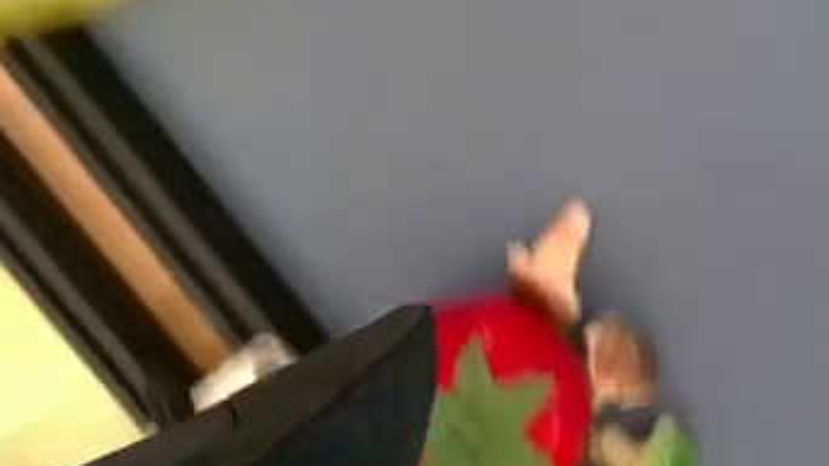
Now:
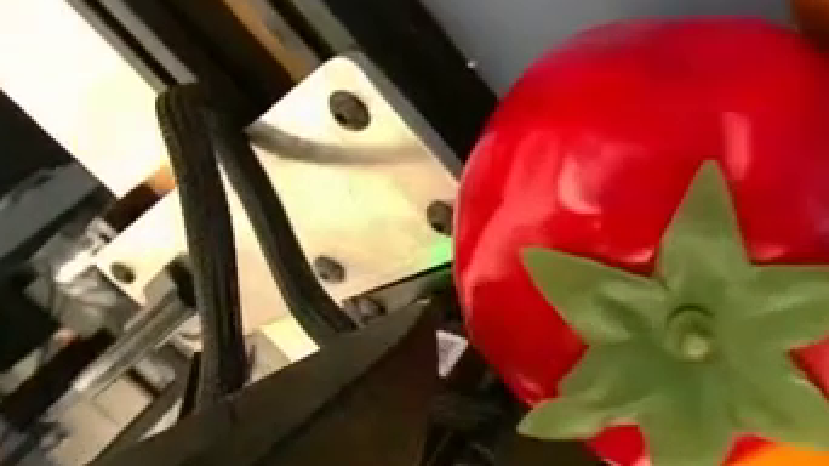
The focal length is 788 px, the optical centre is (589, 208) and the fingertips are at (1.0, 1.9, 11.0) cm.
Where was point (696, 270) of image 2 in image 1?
[473, 388]
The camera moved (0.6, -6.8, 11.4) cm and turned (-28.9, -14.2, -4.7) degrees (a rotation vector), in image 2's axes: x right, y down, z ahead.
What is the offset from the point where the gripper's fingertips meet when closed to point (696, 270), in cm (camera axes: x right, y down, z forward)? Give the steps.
Same point in image 1: (473, 388)
Lens distortion: small
Corrected for the turn = (473, 388) rotated by (28.9, 14.2, 4.7) degrees = (676, -22)
Disparity in y = -22 − 270 = -292 px
Pixels from centre = -22 − 208 = -230 px
Depth = (focal length × move down − pixels from centre × move ahead) ÷ disparity = (788 × (-6.8) − (-230) × 11.4) ÷ (-292) = (-5358.4 − (-2622)) ÷ (-292) = -2736.4 ÷ (-292) = 9.4 cm
Right of the camera = (x − centre x) × depth ÷ focal length = (696 − 589) × 9.4 ÷ 788 = 1.3 cm
Down from the camera = (y − centre y) × depth ÷ focal length = (270 − 208) × 9.4 ÷ 788 = 0.7 cm
From the fingertips = (right, down, depth) − fingertips = (1.3, 0.7, 9.4) − (1.0, 1.9, 11.0) = (0.3, -1.2, -1.6) cm
Between the fingers? maybe
